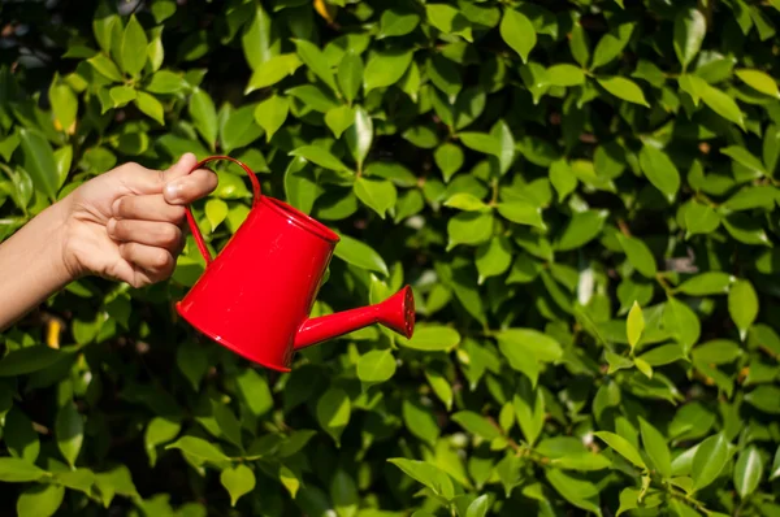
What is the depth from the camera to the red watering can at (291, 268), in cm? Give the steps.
Edges: (197, 166), (414, 327)
True span across the view ≈ 16.9 cm
Apparent span = √((414 - 197)² + (327 - 166)²) = 270 px
Focal length ≈ 2200 px
Distance from the camera = focal length · true span / apparent span = 2200 · 16.9 / 270 = 137.7 cm
